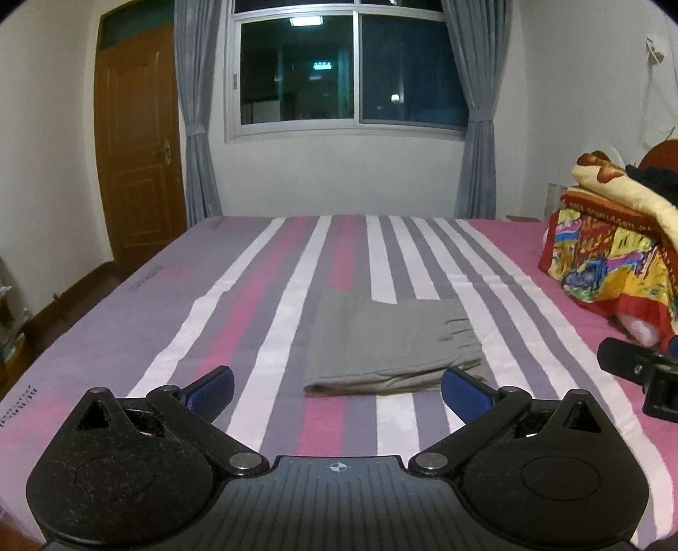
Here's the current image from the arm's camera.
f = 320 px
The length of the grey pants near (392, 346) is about 28 cm.
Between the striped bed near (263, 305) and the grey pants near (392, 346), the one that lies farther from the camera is the striped bed.
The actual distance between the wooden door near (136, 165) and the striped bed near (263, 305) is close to 208 cm.
